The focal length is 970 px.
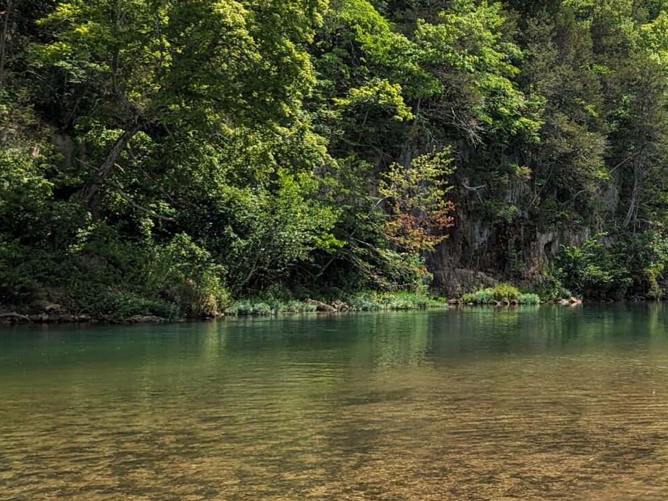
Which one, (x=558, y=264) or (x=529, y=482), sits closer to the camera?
(x=529, y=482)

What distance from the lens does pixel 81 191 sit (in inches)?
1274

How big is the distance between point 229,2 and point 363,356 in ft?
45.4

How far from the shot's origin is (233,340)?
23897mm

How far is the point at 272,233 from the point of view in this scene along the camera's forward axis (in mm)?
35913

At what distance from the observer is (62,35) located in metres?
31.6

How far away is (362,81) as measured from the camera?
43.6 meters

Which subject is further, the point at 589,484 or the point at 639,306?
the point at 639,306

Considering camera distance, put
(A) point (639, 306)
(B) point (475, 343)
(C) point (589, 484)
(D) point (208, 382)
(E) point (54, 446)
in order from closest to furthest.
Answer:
1. (C) point (589, 484)
2. (E) point (54, 446)
3. (D) point (208, 382)
4. (B) point (475, 343)
5. (A) point (639, 306)

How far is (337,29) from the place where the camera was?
42.4 meters

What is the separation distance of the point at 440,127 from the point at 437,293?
7.98 m

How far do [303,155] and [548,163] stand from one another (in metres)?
20.2

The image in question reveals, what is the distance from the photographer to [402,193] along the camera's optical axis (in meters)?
41.6

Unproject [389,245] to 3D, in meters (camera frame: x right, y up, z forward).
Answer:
(2.37, 0.21, 40.74)

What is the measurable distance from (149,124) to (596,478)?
26883 millimetres

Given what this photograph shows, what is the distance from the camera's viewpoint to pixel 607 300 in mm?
50242

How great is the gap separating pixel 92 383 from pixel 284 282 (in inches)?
920

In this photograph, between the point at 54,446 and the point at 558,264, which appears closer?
the point at 54,446

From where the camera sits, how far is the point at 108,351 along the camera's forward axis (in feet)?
67.4

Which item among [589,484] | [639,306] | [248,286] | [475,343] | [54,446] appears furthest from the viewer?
[639,306]

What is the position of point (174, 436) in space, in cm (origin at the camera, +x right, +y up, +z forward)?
(-158, -190, 1065)

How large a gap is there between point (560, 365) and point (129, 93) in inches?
738

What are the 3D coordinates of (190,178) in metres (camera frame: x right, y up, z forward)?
(-4.53, 2.39, 33.09)
